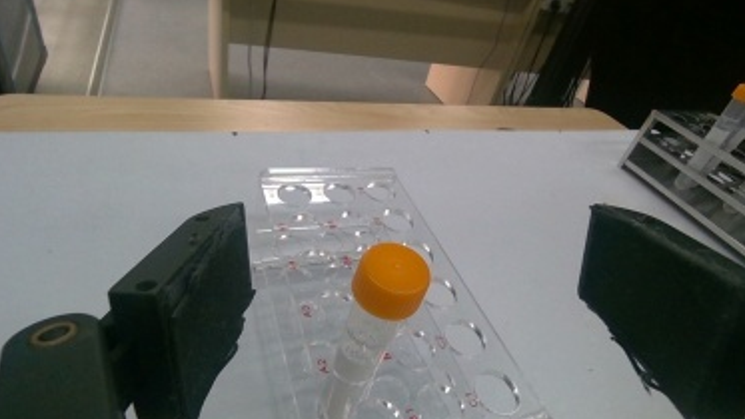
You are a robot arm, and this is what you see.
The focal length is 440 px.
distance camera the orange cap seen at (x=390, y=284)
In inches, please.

4.6

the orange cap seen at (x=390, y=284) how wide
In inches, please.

0.8

